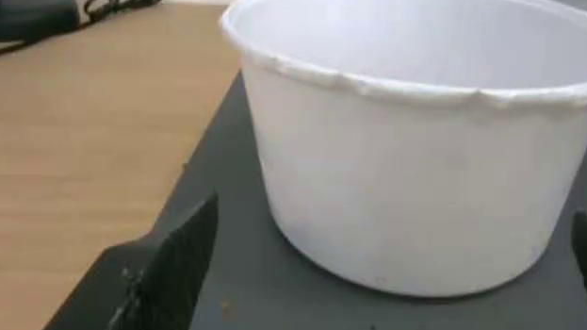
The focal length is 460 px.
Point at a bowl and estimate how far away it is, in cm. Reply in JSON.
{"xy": [424, 139], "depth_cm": 19.3}
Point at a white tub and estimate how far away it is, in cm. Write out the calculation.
Position in the image: (391, 218)
Edge pixels: (248, 105), (580, 164)
Size in pixels = √((580 - 248)² + (164 - 105)²) = 337 px
Real size ≈ 17.5 cm
Depth = focal length × real size / size in pixels = 460 × 17.5 / 337 = 23.9 cm
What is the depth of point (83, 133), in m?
0.383
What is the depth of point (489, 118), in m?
0.188
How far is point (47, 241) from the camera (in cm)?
27.5
